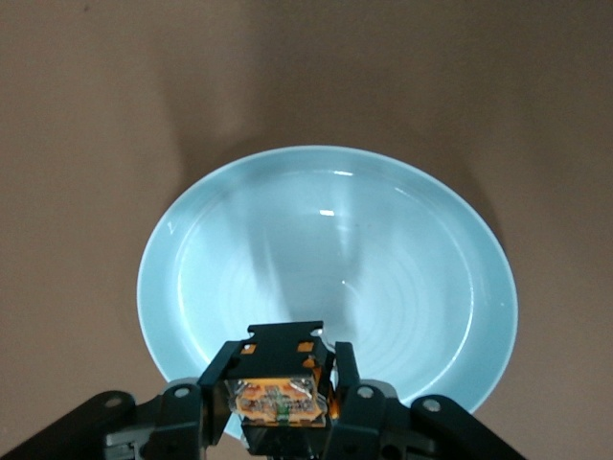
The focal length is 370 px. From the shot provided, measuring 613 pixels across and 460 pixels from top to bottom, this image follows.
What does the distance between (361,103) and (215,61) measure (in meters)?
0.065

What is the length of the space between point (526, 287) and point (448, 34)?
12.4 cm

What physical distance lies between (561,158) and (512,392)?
0.134m

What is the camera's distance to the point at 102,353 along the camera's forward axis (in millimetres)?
232

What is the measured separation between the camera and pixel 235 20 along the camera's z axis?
15.1 centimetres

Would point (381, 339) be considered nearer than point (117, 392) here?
No

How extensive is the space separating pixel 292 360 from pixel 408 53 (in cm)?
12.7

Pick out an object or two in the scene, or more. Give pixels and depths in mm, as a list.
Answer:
- orange switch (280, 388): 120 mm

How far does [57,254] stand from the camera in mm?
206

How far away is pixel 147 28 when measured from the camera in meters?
0.156

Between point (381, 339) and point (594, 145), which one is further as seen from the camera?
point (381, 339)

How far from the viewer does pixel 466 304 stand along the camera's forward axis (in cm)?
18.3

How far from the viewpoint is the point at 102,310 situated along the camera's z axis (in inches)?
8.58

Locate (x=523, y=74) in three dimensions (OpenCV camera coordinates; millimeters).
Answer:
(86, -64, 148)

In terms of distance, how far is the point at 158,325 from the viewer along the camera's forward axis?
0.199 meters

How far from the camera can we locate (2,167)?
18.8 centimetres

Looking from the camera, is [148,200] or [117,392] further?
[148,200]

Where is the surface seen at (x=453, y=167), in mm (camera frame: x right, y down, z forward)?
(64, -30, 165)
